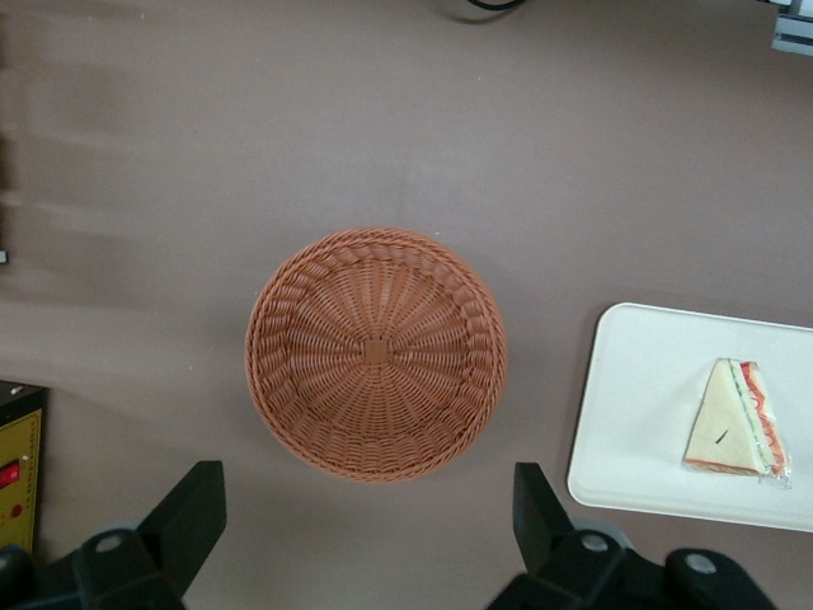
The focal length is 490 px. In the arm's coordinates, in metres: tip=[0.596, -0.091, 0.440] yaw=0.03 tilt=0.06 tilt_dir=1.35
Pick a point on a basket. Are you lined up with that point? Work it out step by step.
Basket: at (376, 346)
Where the gripper would land: (392, 315)
Error right in the image ≈ -0.020 m
Error up in the image ≈ -0.036 m
Image right, in the arm's axes = (cos(yaw), sin(yaw)) = (cos(0.03), sin(0.03)) = (1.000, 0.030)
Image up, in the arm's axes = (-sin(yaw), cos(yaw)) = (-0.030, 1.000)
Move = error right × image right + error up × image up = -0.020 × (1.000, 0.030) + (-0.036) × (-0.030, 1.000) = (-0.019, -0.037) m
New position = tip + move = (0.596, -0.091) + (-0.019, -0.037) = (0.577, -0.128) m
Distance to move = √((-0.019)² + (-0.037)²) = 0.042 m
Lined up (within 0.02 m)? 0.042 ≥ 0.02, so no
